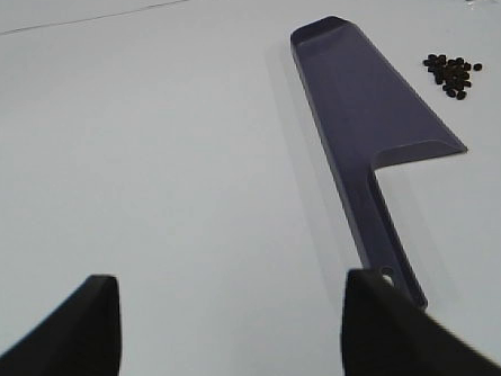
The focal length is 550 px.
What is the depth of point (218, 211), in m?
0.468
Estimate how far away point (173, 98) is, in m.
0.571
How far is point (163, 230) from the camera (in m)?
0.461
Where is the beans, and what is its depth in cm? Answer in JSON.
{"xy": [453, 74], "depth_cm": 54.7}
